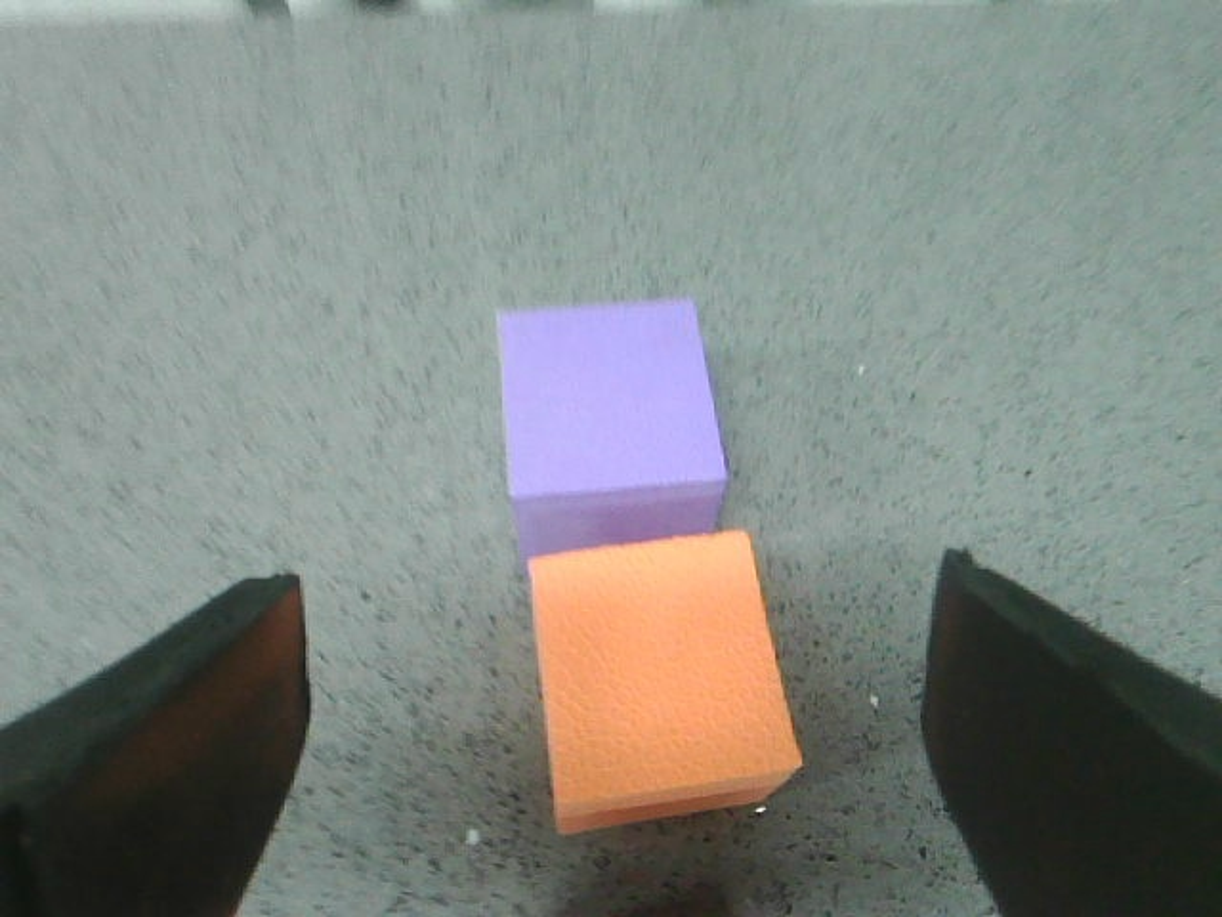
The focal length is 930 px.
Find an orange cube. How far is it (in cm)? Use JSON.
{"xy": [663, 696], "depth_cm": 22.4}
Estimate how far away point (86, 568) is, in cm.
30.1
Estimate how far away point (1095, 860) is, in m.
0.08
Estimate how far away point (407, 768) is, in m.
0.27
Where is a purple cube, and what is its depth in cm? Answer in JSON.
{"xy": [613, 440], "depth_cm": 26.2}
